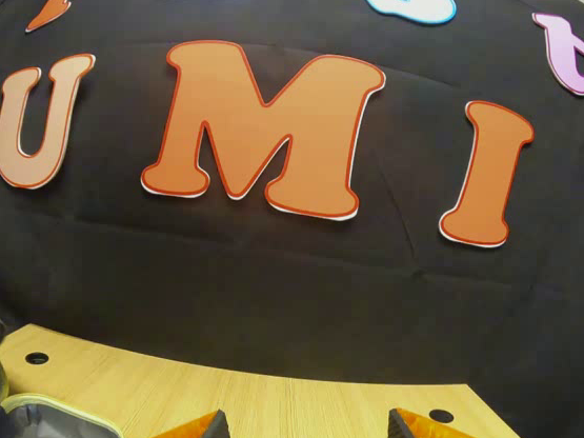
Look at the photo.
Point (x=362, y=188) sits 20.3 in from the camera.
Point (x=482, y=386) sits 23.8 in from the camera.
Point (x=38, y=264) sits 22.6 in from the camera.
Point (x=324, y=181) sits 20.1 in from the camera.
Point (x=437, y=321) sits 22.5 in from the camera.
